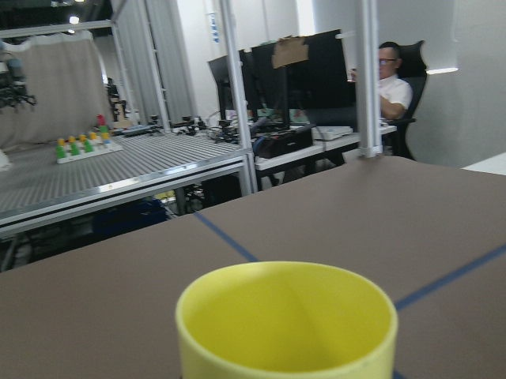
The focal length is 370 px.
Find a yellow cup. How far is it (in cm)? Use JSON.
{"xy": [258, 320], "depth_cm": 15.9}
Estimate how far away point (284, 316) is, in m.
0.159
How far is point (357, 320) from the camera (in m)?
0.144
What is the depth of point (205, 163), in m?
1.224
